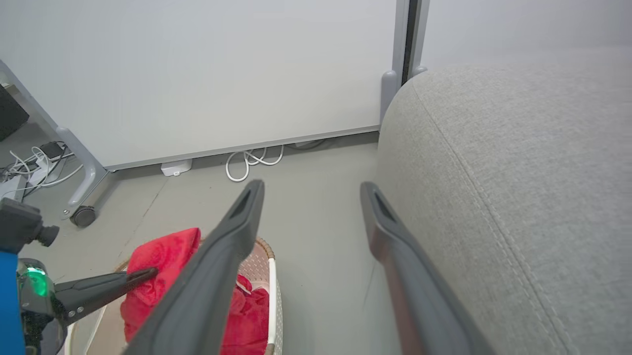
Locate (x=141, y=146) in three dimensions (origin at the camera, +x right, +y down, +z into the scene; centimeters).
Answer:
(-52.5, -9.3, 72.5)

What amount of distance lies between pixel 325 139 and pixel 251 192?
2.489ft

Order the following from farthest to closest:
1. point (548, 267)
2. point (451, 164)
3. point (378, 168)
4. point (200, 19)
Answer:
point (200, 19) > point (378, 168) > point (451, 164) > point (548, 267)

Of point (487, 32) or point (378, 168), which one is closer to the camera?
point (378, 168)

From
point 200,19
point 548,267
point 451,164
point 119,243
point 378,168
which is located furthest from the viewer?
point 119,243

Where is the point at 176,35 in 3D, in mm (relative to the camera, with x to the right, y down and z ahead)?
(-309, -318, 530)

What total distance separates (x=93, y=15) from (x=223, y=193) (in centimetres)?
50.4

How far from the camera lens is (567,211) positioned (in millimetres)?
150

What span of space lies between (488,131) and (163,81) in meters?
0.689

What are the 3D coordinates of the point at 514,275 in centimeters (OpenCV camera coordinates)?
(12.9, 6.3, 14.8)

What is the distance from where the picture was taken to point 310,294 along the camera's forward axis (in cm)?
47.5

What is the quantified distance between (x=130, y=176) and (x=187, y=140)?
0.318m

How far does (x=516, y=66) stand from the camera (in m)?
0.291

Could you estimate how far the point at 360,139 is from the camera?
32.08 inches

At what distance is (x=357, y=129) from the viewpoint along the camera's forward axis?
73.1 centimetres

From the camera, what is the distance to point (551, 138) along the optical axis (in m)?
0.191

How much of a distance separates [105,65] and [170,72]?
0.154 meters

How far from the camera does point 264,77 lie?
0.605 m

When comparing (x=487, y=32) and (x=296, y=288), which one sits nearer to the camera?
(x=296, y=288)

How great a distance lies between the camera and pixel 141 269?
24.2 cm

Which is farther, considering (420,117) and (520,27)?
(520,27)

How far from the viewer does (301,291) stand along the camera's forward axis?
18.96 inches

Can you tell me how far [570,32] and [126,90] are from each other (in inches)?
44.32
